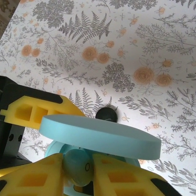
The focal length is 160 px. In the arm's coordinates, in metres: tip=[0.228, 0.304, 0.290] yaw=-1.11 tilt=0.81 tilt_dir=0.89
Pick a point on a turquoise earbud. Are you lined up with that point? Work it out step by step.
Turquoise earbud: at (77, 166)
Where the gripper would land if lowered vertically: (78, 161)
Offset right in the image ≈ 0.005 m
Offset up in the image ≈ -0.001 m
Image right, in the arm's axes = (cos(yaw), sin(yaw)) = (cos(-1.11), sin(-1.11)) = (0.445, -0.896)
Image up, in the arm's axes = (-sin(yaw), cos(yaw)) = (0.896, 0.445)
Move = offset right × image right + offset up × image up = 0.005 × (0.445, -0.896) + (-0.001) × (0.896, 0.445) = (0.001, -0.005) m
Target = tip + move = (0.228, 0.304) + (0.001, -0.005) = (0.229, 0.299) m
Length of the move = √(0.001² + (-0.005)²) = 0.005 m
Lined up (within 0.02 m)? 0.005 < 0.02, so yes
